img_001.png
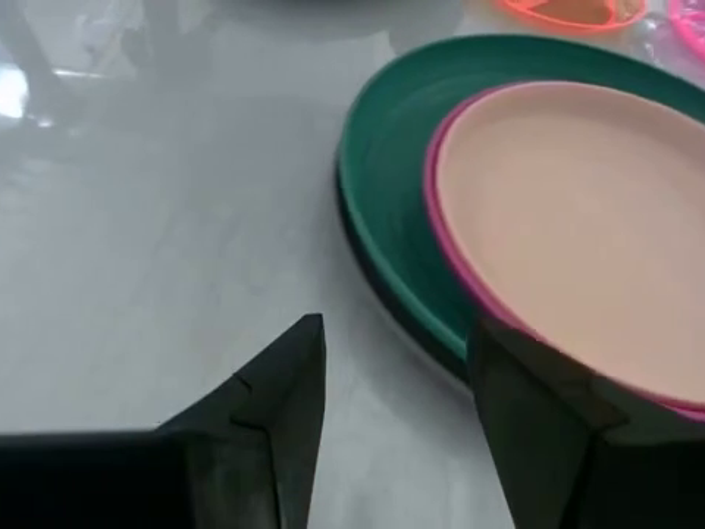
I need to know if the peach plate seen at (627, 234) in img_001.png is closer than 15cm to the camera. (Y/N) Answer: N
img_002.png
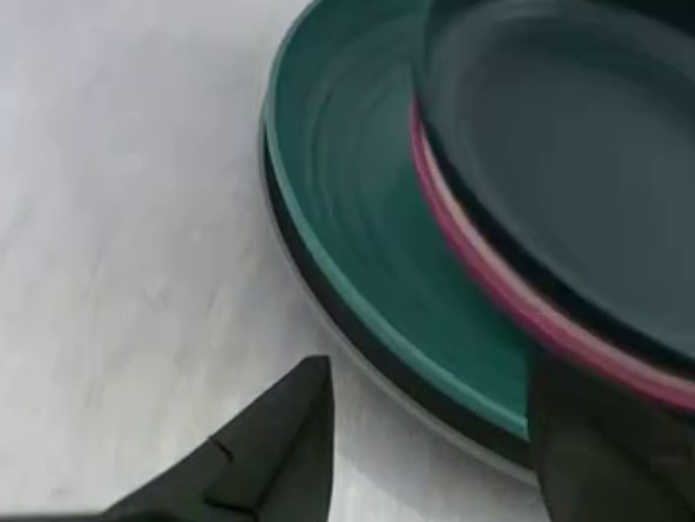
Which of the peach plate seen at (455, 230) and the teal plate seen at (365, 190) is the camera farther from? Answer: The teal plate
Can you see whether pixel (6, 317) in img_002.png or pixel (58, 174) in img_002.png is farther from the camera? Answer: Pixel (58, 174) in img_002.png
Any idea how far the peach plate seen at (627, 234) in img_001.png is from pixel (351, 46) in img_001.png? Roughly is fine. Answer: Around 23cm
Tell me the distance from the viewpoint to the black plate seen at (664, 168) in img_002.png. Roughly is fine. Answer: Around 24cm
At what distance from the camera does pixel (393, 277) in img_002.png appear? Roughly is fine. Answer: Around 21cm
